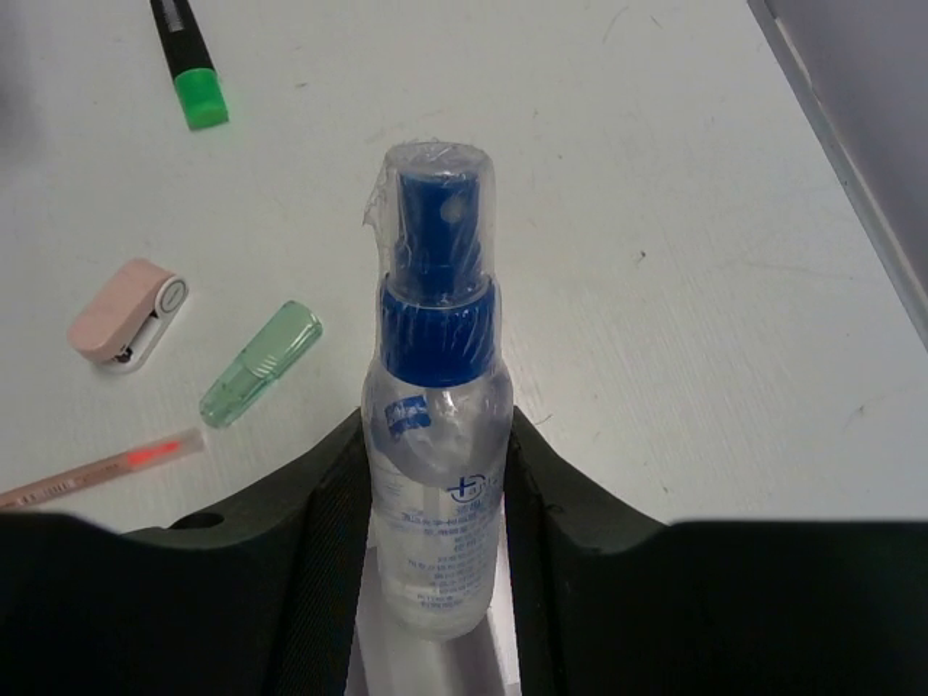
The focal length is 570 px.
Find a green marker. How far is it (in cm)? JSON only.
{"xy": [192, 68], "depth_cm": 36.5}
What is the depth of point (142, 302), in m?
0.310
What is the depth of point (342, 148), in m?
0.379
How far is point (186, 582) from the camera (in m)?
0.048
